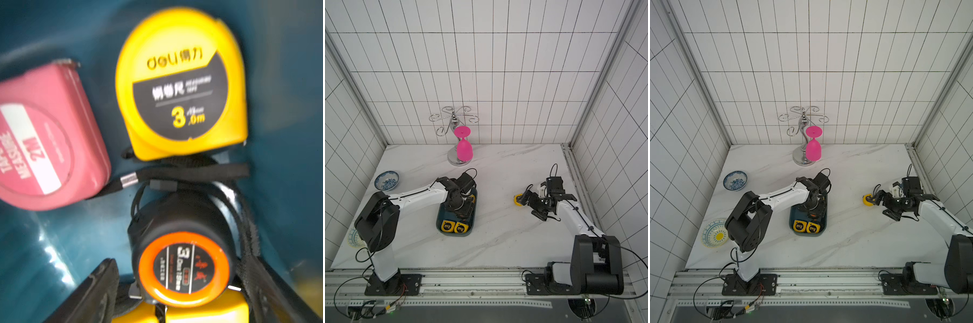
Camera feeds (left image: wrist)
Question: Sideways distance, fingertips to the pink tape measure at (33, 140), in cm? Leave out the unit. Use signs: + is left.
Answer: 6.0

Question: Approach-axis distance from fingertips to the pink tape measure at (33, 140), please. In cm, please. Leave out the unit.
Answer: 1.0

